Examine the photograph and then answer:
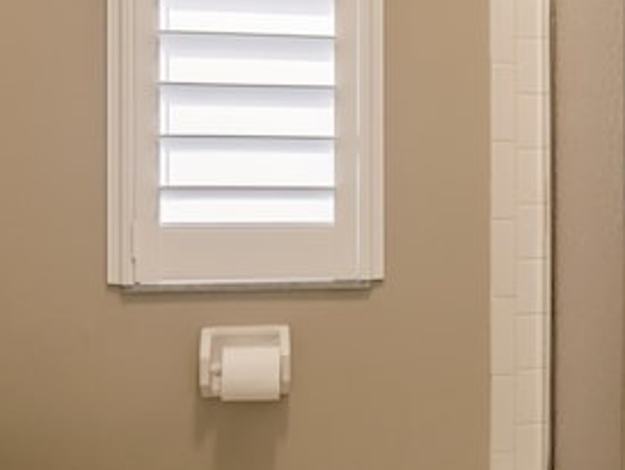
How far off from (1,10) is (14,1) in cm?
3

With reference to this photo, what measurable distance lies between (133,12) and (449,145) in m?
0.58

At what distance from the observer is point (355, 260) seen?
4.63 feet

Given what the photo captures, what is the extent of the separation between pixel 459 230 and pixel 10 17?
2.73 feet

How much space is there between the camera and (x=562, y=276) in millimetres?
1409

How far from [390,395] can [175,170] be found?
1.77 ft

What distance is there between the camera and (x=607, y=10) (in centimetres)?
119

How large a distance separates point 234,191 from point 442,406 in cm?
53

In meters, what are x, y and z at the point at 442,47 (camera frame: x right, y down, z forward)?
(0.23, -0.33, 1.42)

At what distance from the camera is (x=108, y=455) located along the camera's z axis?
1398mm

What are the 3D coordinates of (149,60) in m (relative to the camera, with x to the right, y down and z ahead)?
(-0.27, -0.29, 1.35)

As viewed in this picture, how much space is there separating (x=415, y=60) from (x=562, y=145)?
0.30m

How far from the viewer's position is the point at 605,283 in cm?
122

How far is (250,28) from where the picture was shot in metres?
1.36

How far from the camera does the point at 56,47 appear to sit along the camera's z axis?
4.42ft

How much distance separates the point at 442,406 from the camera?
1.47 meters

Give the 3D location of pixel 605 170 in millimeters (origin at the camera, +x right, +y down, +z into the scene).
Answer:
(449, -98, 1221)

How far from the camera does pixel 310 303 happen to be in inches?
56.0
